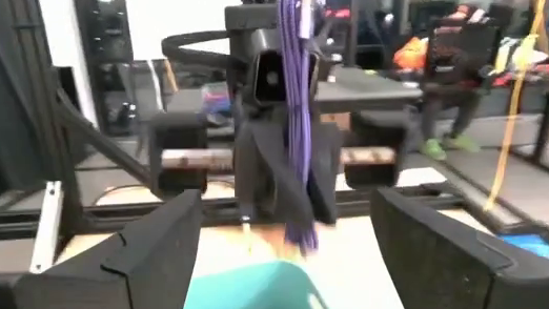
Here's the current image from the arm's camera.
In this picture, how far from the camera is the point at (24, 123)? -> 249.5 cm
Which one's nearer, the point at (329, 96) or the point at (35, 86)? -> the point at (35, 86)
Compute the depth of the point at (107, 254) in camera coordinates. -> 6.2 cm
Estimate depth: the point at (386, 304). -> 44.9 cm
What is the depth value of the point at (309, 176)? -> 21.0 cm
